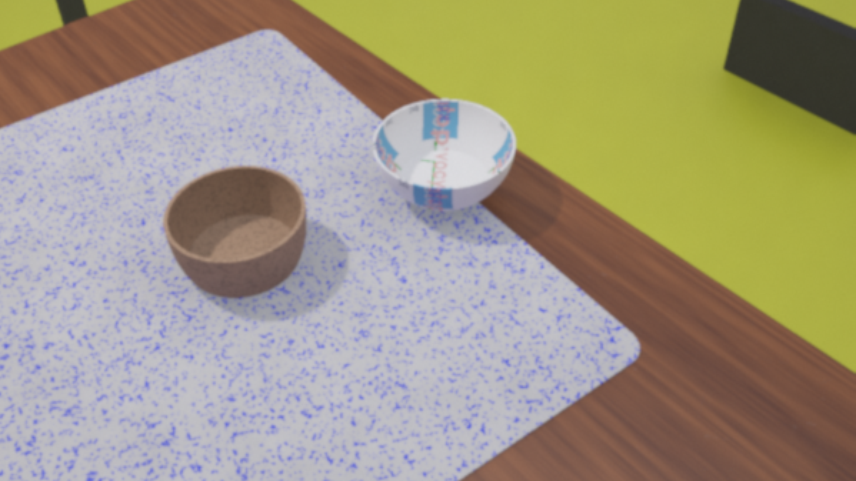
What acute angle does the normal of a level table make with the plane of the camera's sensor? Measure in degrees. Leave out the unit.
45
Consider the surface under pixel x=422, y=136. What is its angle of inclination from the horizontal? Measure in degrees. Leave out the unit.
57
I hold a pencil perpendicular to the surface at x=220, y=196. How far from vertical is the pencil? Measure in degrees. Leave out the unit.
81
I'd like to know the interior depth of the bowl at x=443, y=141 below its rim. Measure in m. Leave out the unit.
0.037
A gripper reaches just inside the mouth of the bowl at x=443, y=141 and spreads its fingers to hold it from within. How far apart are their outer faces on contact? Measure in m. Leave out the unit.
0.102
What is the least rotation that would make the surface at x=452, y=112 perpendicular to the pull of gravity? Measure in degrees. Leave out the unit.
78
